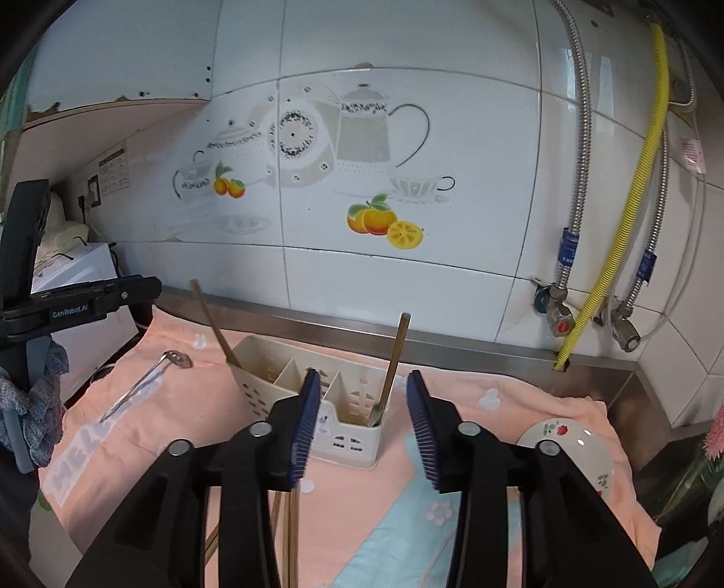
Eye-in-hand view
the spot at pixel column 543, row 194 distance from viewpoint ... 27 cm
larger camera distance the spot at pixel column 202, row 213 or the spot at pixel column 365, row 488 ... the spot at pixel column 202, row 213
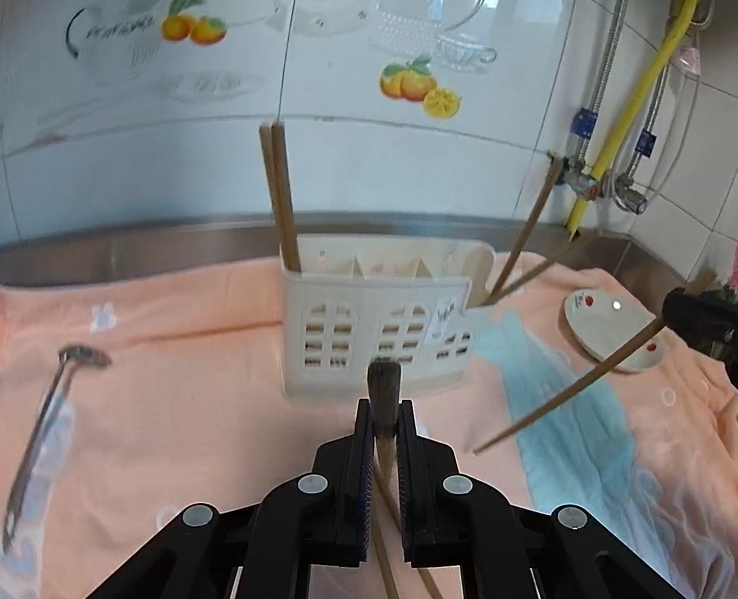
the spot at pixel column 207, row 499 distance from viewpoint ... 24 cm
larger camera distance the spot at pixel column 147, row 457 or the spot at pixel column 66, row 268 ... the spot at pixel column 66, row 268
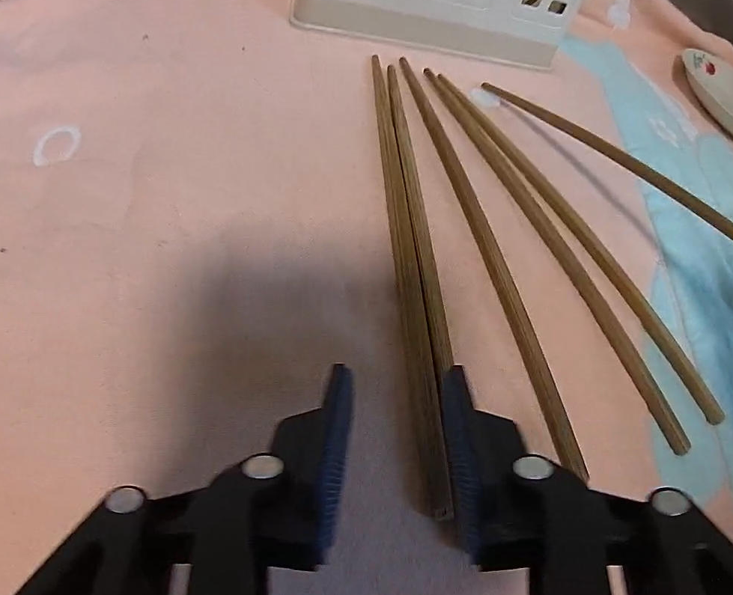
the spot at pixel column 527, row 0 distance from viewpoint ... 24 cm
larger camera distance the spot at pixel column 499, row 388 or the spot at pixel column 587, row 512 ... the spot at pixel column 499, row 388
